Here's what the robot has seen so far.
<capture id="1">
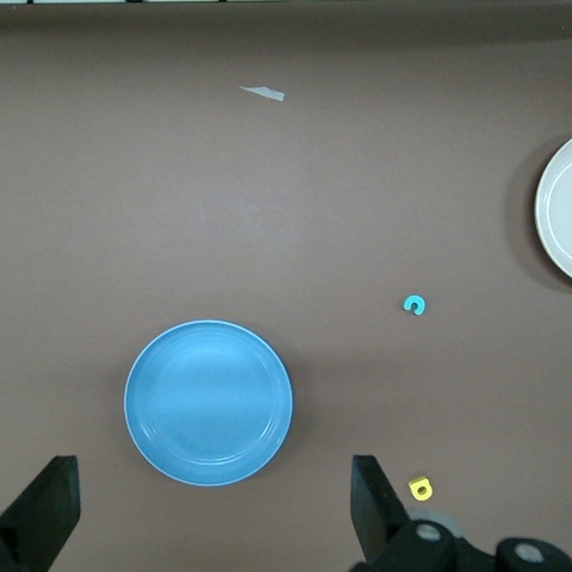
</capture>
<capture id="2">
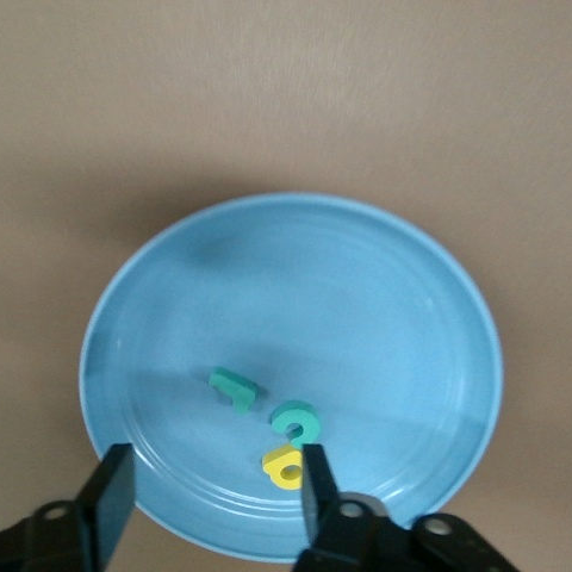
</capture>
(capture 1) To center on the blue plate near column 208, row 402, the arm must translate left.
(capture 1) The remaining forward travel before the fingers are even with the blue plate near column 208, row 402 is 15.3 inches.
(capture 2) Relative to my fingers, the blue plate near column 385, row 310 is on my right.
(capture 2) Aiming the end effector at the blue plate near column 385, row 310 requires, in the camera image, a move up.
